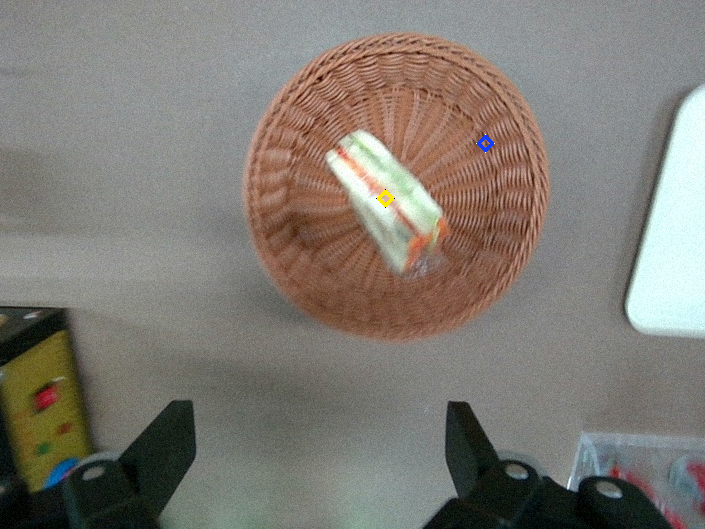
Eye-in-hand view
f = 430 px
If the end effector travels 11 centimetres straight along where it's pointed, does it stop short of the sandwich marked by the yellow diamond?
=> Yes
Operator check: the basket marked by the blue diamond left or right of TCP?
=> Right
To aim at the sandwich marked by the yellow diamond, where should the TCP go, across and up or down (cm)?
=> Right 3.9 centimetres, then up 7.8 centimetres
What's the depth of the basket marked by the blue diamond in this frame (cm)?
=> 43.5 centimetres
